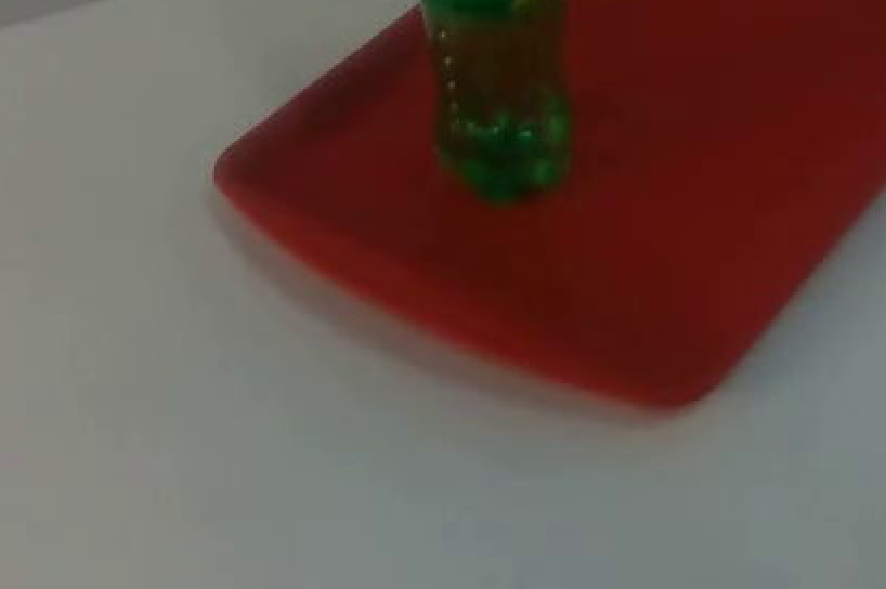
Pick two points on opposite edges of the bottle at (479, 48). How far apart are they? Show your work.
Actual span ≈ 5.4 cm
Edges: (432, 50), (562, 45)
Apparent span = √((562 − 432)² + (50 − 45)²) = 130 px
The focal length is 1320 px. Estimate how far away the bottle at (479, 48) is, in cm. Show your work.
Distance from the camera = focal length × actual span ÷ apparent span = 1320 × 5.4 ÷ 130 = 54.8 cm
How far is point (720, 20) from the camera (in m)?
0.69
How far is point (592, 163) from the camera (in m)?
0.61
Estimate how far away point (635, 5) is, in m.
0.70
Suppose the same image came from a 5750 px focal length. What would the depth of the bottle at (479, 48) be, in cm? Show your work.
Distance from the camera = focal length × actual span ÷ apparent span = 5750 × 5.4 ÷ 130 = 238.8 cm
